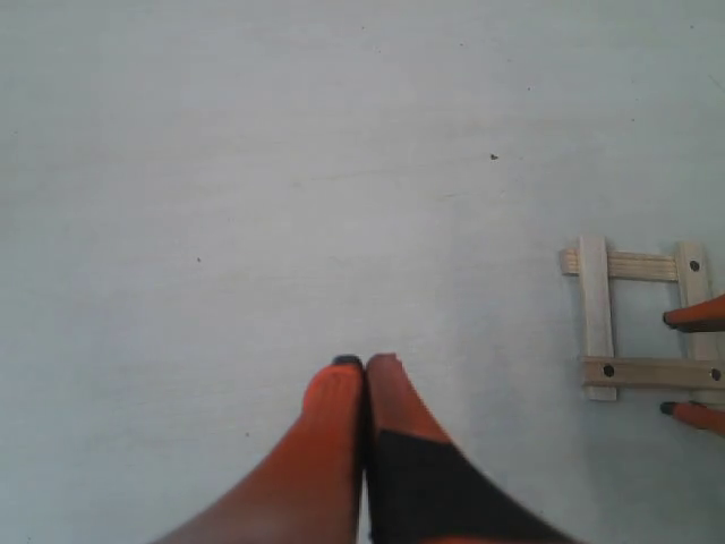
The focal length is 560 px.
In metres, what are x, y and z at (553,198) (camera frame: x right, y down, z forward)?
(0.143, -0.036, 0.416)

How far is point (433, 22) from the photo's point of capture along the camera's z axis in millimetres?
460

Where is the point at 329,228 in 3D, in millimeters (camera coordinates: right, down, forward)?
(-21, -12, 375)

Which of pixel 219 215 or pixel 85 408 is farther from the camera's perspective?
pixel 219 215

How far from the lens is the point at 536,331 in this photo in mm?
373

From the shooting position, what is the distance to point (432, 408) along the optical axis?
342mm

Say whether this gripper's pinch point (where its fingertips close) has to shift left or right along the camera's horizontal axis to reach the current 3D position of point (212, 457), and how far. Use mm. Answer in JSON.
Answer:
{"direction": "left", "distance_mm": 84}

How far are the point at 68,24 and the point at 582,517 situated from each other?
18.44 inches

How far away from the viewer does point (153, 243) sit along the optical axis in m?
0.35

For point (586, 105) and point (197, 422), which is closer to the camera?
point (197, 422)

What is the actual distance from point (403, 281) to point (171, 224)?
154 millimetres

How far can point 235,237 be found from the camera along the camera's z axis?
14.22 inches

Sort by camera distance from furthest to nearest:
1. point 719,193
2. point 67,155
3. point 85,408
point 719,193 > point 67,155 > point 85,408

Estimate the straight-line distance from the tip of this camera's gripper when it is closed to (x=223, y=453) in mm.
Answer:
225

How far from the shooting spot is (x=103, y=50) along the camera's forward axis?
1.298ft

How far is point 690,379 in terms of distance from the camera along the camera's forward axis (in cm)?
36.6

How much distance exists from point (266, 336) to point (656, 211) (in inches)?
12.06

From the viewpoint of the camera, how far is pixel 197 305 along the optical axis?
341mm

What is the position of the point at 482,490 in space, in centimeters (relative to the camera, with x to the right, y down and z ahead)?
(1.5, 3.1, 7.1)

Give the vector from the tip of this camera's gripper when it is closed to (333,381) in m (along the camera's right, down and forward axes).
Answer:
(-0.007, -0.007, -0.018)

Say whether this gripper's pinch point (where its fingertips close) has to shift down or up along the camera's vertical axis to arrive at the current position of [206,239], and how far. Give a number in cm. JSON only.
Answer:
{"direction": "up", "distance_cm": 3.6}

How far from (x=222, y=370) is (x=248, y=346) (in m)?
0.02

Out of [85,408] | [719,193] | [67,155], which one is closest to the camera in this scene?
[85,408]

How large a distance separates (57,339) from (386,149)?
0.24 metres

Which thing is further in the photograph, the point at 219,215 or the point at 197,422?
the point at 219,215

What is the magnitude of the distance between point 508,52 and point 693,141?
0.17 meters

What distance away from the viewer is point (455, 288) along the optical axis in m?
0.38
